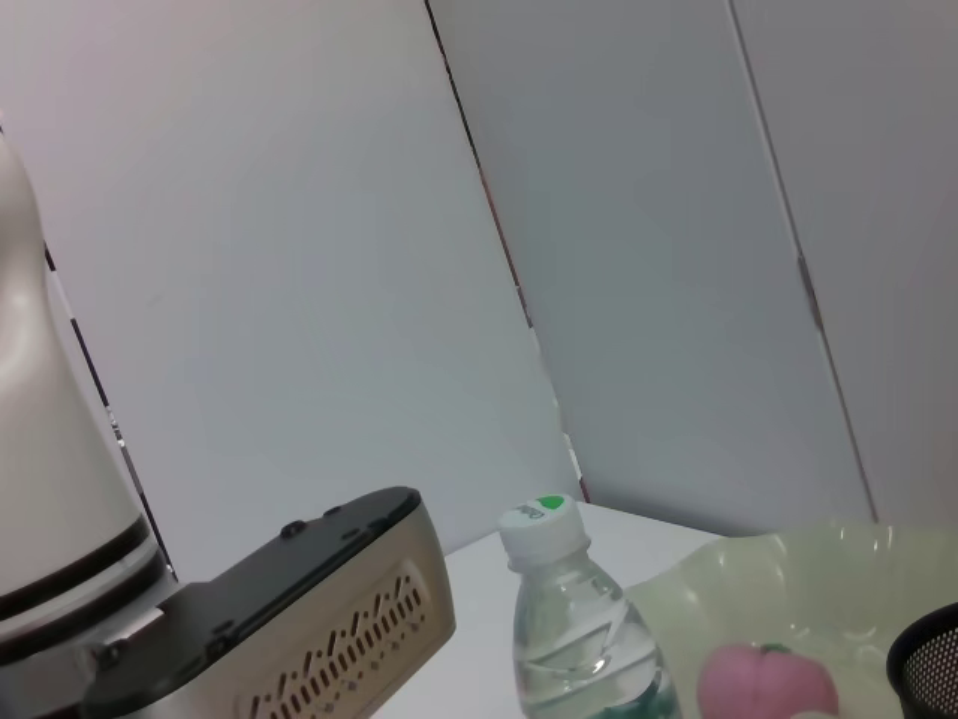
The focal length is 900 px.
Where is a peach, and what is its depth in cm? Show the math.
Position in the image: (764, 682)
Opposite edges: (698, 682), (833, 682)
Apparent size = 833 - 698 = 135 px
Real size ≈ 6.3 cm
Distance = focal length · real size / apparent size = 900 · 6.3 / 135 = 42.0 cm
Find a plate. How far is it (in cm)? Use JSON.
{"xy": [853, 575], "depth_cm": 53.6}
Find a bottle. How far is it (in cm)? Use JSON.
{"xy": [577, 631], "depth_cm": 34.5}
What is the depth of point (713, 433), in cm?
71.6
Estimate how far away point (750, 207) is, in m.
0.592
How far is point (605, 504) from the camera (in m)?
0.926
